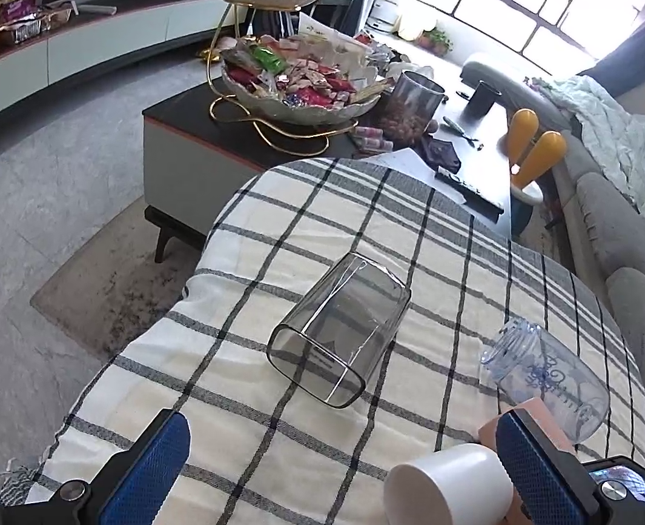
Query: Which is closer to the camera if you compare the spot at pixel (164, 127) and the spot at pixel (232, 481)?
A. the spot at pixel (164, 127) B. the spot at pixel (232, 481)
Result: B
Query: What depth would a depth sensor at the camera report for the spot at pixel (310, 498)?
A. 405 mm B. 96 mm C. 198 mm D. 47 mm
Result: C
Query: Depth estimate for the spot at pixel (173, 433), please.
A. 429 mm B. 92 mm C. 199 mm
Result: B
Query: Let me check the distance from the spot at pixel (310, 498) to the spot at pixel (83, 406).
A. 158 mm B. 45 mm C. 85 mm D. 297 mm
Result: A
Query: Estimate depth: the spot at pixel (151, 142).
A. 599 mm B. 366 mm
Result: A
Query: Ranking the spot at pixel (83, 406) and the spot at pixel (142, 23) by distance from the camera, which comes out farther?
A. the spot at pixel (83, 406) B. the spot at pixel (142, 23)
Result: B
